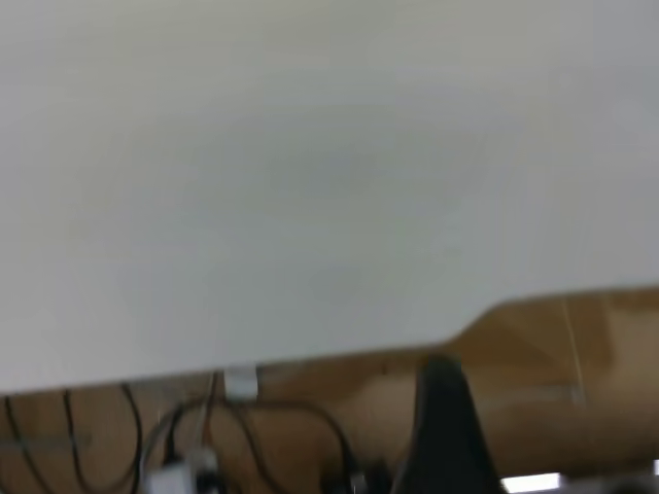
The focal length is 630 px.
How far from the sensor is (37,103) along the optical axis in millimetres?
489

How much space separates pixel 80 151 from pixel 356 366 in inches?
38.07

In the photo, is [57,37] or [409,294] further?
[57,37]

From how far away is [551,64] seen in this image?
483mm

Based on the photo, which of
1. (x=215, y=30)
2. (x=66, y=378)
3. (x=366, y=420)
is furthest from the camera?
(x=366, y=420)

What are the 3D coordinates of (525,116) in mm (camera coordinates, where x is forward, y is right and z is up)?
(476, 142, 103)

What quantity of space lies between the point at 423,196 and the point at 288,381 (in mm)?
962

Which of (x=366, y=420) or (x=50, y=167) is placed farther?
(x=366, y=420)

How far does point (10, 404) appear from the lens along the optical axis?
4.549ft

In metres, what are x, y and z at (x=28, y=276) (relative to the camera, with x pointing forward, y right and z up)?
(0.462, -0.224, -0.016)

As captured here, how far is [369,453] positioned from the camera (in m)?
1.328

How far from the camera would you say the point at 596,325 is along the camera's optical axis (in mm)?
1410

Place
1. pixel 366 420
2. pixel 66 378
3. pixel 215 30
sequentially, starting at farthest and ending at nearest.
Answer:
pixel 366 420
pixel 215 30
pixel 66 378

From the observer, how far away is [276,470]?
4.367 ft

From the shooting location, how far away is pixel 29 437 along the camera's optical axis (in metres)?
1.376

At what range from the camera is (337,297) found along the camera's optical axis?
0.454 meters

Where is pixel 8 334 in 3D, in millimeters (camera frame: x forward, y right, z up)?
(454, -233, -58)

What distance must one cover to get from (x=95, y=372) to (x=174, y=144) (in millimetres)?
176

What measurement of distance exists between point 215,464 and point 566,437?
75.0 centimetres

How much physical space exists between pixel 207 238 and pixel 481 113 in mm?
225

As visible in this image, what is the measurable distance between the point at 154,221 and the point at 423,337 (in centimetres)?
21.4

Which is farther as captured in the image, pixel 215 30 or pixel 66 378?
pixel 215 30

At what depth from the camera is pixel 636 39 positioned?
0.484 meters
